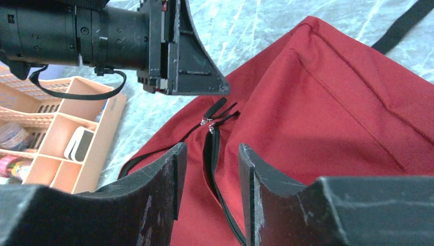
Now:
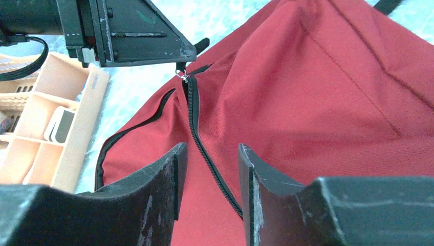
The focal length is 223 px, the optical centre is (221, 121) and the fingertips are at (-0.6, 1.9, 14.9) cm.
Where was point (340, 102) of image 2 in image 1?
[342, 137]
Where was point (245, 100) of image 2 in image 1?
[255, 135]
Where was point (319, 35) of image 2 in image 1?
[321, 75]
